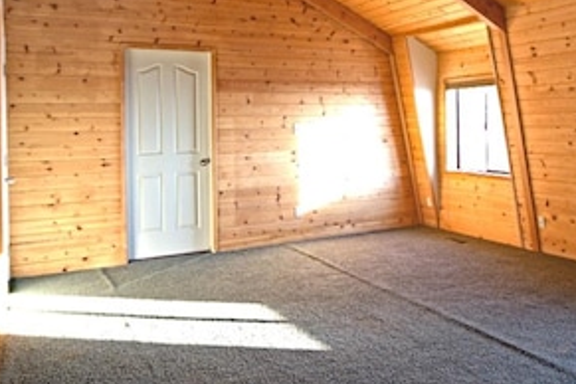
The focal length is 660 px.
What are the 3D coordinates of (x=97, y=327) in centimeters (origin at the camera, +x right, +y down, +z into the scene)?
(-121, 87, 463)

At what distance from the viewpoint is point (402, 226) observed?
7.62 m

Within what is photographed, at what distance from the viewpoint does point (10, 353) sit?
4208mm

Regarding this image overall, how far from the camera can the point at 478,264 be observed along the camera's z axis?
19.0ft

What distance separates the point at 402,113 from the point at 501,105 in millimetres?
1703

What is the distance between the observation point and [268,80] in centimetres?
679

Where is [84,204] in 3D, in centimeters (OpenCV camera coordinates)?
(-177, 9, 617)

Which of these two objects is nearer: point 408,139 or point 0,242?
point 0,242

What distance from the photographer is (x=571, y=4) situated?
15.8 feet

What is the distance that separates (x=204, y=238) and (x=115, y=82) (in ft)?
5.67

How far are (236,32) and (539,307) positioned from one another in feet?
12.8

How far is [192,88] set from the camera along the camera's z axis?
652 cm

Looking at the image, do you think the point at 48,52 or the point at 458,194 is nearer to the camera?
the point at 48,52

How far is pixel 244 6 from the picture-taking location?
6584mm

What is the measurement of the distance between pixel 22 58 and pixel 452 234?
14.8ft

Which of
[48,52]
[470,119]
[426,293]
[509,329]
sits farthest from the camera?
[470,119]

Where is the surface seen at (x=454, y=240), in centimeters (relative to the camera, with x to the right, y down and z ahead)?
(174, 50, 679)

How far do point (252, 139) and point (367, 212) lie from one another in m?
1.62

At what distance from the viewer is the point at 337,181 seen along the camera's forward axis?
7262 millimetres

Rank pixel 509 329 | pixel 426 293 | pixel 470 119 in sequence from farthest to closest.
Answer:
pixel 470 119 > pixel 426 293 > pixel 509 329

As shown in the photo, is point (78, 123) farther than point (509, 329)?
Yes

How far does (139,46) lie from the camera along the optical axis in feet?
20.4

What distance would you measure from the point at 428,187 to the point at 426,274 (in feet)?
6.75
